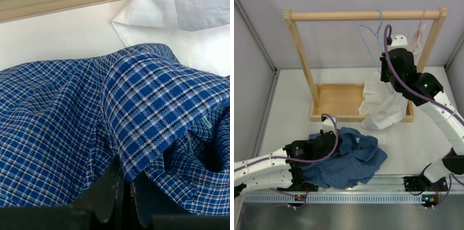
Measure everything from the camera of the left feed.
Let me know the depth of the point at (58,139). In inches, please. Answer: 8.7 in.
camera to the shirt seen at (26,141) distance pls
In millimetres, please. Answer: 213 mm.
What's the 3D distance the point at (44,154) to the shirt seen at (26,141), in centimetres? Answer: 1.8 cm.
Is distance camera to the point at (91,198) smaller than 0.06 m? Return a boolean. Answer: False
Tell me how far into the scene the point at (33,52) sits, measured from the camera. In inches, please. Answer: 11.7 in.
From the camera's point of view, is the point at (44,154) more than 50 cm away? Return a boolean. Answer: False
